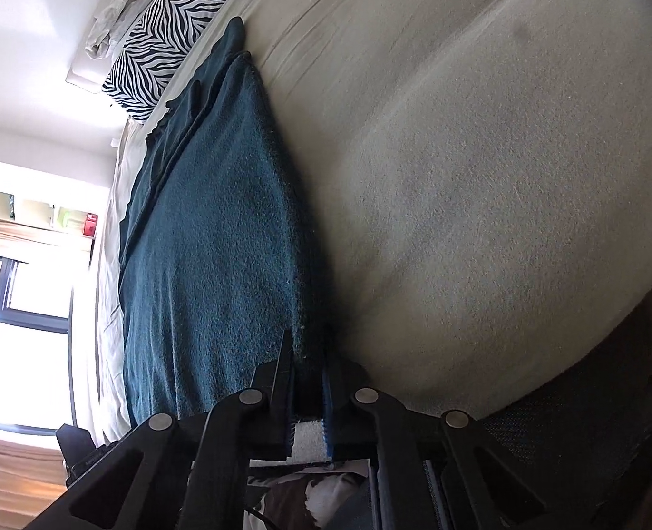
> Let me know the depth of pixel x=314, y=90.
17.3cm
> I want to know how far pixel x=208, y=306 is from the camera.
21.3cm
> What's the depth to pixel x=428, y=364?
10.3cm
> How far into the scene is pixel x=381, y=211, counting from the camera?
12.7cm
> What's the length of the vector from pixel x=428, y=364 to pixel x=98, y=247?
217.2cm
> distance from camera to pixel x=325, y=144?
15.8cm
